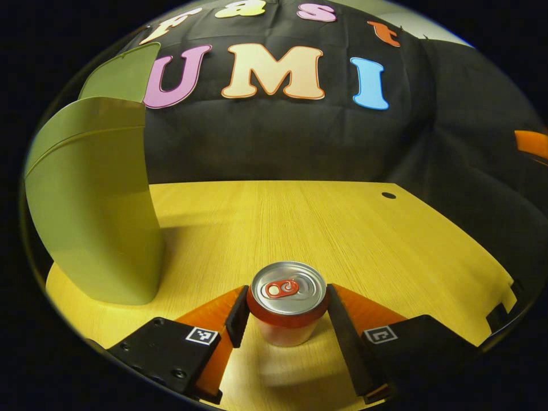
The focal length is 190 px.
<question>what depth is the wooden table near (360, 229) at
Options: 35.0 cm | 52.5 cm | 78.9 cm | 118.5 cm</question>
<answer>35.0 cm</answer>
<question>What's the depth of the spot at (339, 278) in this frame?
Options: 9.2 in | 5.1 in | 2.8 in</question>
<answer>9.2 in</answer>
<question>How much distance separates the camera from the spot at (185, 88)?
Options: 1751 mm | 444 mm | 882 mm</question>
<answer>444 mm</answer>
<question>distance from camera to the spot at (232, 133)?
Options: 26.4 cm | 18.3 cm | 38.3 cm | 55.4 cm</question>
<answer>55.4 cm</answer>
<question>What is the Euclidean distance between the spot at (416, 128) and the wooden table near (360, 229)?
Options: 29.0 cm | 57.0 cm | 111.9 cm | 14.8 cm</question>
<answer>57.0 cm</answer>
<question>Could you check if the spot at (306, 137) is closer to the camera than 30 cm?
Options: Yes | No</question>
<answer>No</answer>
